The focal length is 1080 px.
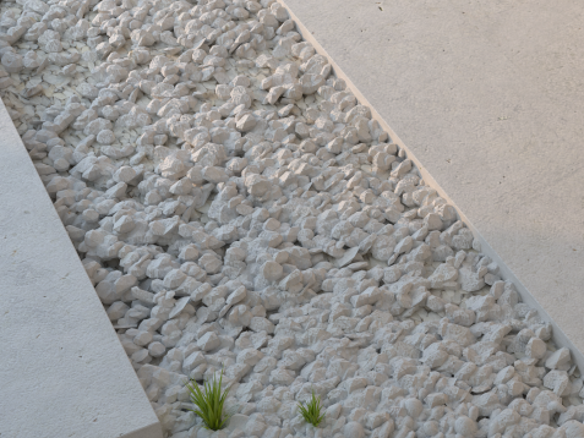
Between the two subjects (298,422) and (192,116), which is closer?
(298,422)

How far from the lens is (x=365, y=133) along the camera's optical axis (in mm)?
2730

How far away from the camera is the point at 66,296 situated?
223 cm

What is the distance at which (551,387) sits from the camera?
7.06 feet

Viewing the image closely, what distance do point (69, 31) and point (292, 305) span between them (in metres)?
1.23

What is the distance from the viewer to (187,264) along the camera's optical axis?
2346 millimetres

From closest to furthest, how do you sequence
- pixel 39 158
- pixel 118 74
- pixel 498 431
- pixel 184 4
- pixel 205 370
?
pixel 498 431
pixel 205 370
pixel 39 158
pixel 118 74
pixel 184 4

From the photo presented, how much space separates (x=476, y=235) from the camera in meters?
2.43

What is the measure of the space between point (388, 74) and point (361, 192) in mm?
428

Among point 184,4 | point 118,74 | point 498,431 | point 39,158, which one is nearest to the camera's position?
point 498,431

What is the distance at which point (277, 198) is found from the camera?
2552 millimetres

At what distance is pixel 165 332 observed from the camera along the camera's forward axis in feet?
7.41

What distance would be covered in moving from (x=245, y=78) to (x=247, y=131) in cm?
21

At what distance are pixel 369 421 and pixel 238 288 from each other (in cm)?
44

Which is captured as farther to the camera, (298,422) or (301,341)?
(301,341)

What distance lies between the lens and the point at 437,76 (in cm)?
284

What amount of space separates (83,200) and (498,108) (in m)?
1.04

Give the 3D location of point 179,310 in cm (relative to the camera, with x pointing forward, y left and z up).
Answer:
(227, 24, -19)

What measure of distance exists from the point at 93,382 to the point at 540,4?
1.70 metres

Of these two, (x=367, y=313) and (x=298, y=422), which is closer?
(x=298, y=422)

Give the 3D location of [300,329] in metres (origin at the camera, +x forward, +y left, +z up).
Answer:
(2.25, -0.02, -0.23)

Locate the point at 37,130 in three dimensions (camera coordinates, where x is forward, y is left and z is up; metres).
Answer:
(2.80, 0.65, 0.22)

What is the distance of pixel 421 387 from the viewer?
2.13 metres
